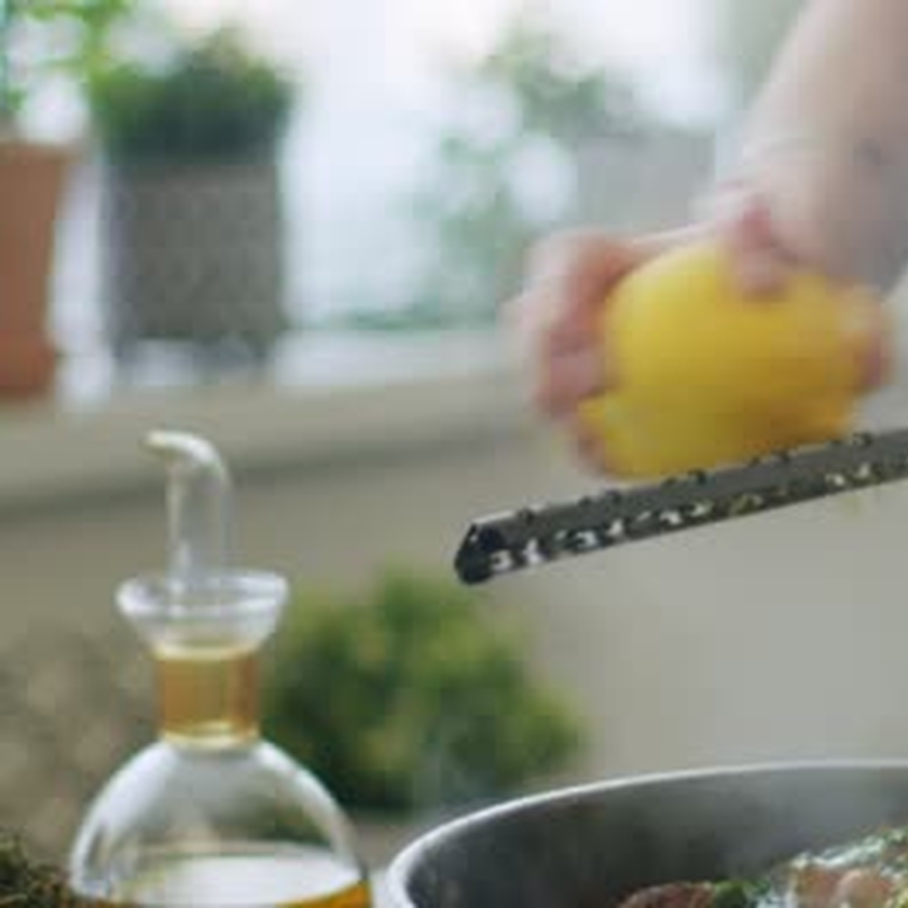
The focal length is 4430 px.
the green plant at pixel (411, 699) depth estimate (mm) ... 2654
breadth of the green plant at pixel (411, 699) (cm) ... 19
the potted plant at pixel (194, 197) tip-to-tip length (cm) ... 18
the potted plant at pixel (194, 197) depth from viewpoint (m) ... 2.70
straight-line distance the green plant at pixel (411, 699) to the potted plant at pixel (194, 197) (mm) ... 336
